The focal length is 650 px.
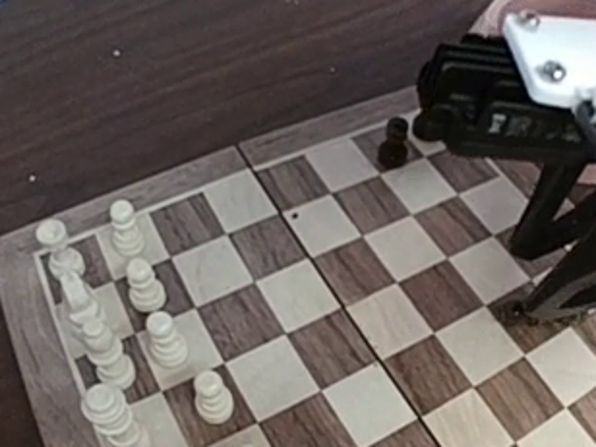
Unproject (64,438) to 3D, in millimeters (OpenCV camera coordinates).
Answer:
(-97, 89, 250)

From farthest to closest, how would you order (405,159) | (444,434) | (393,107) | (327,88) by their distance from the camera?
(327,88)
(393,107)
(405,159)
(444,434)

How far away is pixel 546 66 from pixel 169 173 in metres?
0.22

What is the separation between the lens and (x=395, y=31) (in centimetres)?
46.7

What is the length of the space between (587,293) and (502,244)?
0.252 ft

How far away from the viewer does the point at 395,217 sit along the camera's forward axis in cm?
32.4

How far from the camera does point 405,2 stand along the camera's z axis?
0.49 metres

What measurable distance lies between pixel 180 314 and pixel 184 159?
0.12 meters

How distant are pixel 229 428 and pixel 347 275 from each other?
90 millimetres

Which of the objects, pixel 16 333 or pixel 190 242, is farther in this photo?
pixel 190 242

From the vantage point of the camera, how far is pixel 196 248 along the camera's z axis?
0.31m

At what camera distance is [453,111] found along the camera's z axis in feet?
0.57

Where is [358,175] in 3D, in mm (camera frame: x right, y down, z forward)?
(32, -25, 341)

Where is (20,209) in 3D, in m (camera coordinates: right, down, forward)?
(-0.160, -0.006, 0.354)

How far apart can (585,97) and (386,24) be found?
0.32 meters

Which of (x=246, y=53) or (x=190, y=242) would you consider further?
(x=246, y=53)

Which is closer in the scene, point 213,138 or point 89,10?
point 213,138

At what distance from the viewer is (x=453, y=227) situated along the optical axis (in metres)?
0.32

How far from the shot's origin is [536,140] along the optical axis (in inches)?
6.96

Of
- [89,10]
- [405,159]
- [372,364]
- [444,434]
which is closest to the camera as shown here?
[444,434]

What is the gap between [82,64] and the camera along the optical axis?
1.431 ft

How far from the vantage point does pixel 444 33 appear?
0.47 metres

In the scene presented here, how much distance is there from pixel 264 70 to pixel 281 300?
19.7 centimetres
